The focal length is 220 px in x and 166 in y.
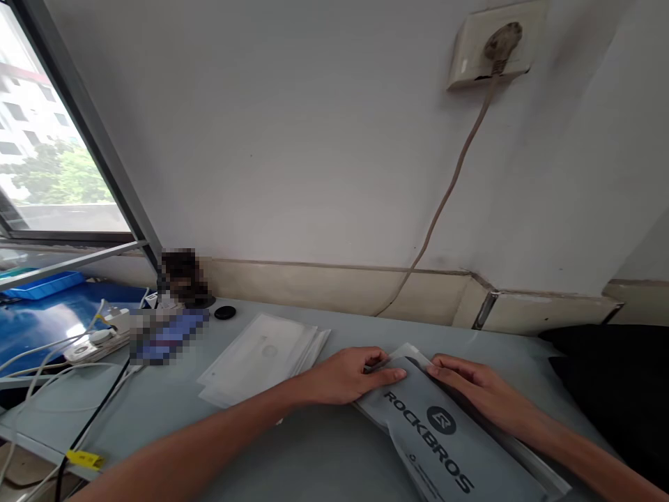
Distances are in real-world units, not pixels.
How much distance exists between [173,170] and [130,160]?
99 millimetres

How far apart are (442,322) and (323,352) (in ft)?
1.13

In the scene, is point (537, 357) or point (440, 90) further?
point (537, 357)

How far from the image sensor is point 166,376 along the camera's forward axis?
1.121 ft

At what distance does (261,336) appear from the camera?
428mm

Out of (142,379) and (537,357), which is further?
(537,357)

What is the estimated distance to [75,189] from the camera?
15.618 ft

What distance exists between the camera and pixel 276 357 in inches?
15.06

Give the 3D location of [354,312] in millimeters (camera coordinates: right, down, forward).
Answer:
(49, 214, 597)

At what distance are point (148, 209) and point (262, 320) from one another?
1.554 feet

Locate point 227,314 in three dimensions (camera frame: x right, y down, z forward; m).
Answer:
(-0.254, 0.200, 0.495)

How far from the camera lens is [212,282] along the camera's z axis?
0.64 metres

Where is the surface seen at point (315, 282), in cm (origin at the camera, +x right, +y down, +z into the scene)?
(-5.2, 11.1, 58.1)

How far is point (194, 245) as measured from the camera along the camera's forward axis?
555 mm

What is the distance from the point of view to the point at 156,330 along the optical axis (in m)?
0.38

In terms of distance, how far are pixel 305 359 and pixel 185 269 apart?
1.319ft

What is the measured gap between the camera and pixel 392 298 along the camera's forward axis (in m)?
0.57

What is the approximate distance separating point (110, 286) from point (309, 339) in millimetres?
874

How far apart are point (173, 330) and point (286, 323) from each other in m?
0.23

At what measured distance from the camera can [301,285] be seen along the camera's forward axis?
1.934 ft
